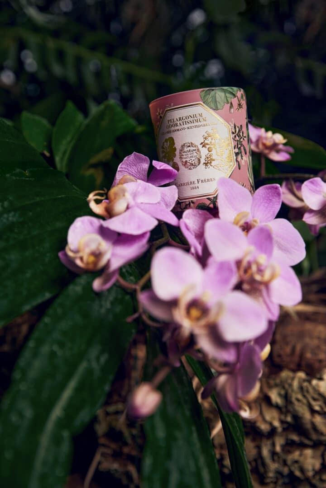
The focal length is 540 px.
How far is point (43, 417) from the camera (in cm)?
26.3
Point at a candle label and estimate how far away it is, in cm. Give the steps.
Location: (196, 148)
Opposite edges: (185, 105), (208, 196)
Apparent span = √((208 − 185)² + (196 − 105)²) = 94 px
Physical span ≈ 6.8 cm
Distance from the camera = focal length × physical span / apparent span = 540 × 6.8 / 94 = 39.1 cm
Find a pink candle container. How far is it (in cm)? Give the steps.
Location: (203, 142)
Opposite edges: (197, 89), (212, 212)
Apparent span = √((212 − 197)² + (212 − 89)²) = 124 px
Physical span ≈ 8.9 cm
Distance from the camera = focal length × physical span / apparent span = 540 × 8.9 / 124 = 38.8 cm
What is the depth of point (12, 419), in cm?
25.7
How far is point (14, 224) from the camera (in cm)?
33.2
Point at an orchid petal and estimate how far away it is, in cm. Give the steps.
Location: (248, 369)
Opposite edges: (244, 396), (251, 345)
Apparent span = √((251 − 244)² + (396 − 345)²) = 51 px
Physical span ≈ 2.8 cm
Distance from the camera = focal length × physical span / apparent span = 540 × 2.8 / 51 = 29.6 cm
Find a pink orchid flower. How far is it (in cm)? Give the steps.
Location: (202, 303)
Opposite edges: (151, 266), (253, 338)
Apparent span = √((253 − 151)² + (338 − 266)²) = 125 px
Physical span ≈ 6.4 cm
Distance from the camera = focal length × physical span / apparent span = 540 × 6.4 / 125 = 27.6 cm
